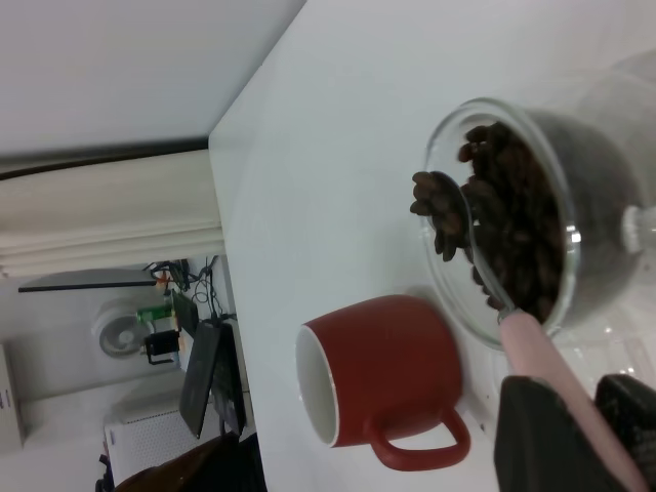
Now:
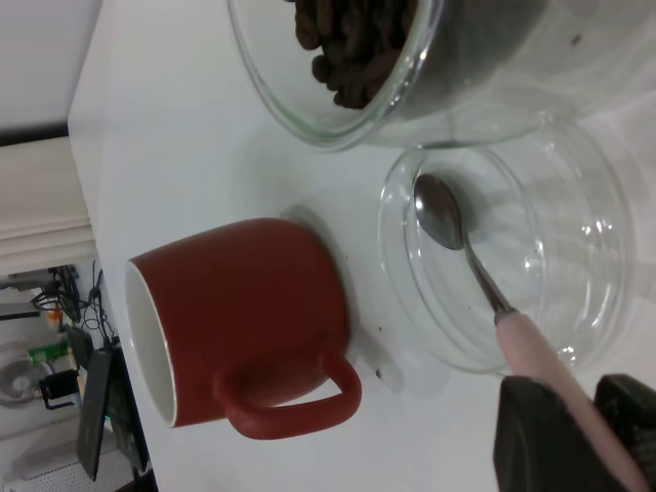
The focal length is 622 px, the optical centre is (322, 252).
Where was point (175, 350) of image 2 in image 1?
[341, 399]
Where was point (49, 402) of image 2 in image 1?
[152, 358]
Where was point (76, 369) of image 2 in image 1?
[177, 330]
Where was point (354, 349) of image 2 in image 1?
[463, 404]
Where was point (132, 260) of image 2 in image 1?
[307, 324]
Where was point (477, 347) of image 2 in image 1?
hidden
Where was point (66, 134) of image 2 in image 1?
[205, 148]
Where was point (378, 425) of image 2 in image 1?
[478, 463]
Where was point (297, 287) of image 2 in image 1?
[427, 357]
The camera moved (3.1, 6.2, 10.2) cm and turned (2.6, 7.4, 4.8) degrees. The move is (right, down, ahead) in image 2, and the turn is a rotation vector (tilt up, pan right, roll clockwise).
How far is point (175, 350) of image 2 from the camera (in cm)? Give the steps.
In image 1: (341, 399)
Lens distortion: small
Corrected for the turn = (341, 399) rotated by (-2.6, -7.4, -4.8) degrees = (274, 431)
Shift in x = 274 - 175 = 99 px
Pixels from centre = 274 - 322 = -48 px
Depth = (focal length × move right - pixels from centre × move ahead) / shift = (622 × 3.1 - (-48) × 10.2) / 99 = (1928.2 - (-489.6)) / 99 = 2417.8 / 99 = 24.4 cm
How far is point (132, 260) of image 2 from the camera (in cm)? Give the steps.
In image 1: (307, 324)
Lens distortion: small
Corrected for the turn = (307, 324) rotated by (-2.6, -7.4, -4.8) degrees = (233, 358)
Shift in x = 233 - 132 = 101 px
Pixels from centre = 233 - 322 = -89 px
Depth = (focal length × move right - pixels from centre × move ahead) / shift = (622 × 3.1 - (-89) × 10.2) / 101 = (1928.2 - (-907.8)) / 101 = 2836 / 101 = 28.1 cm
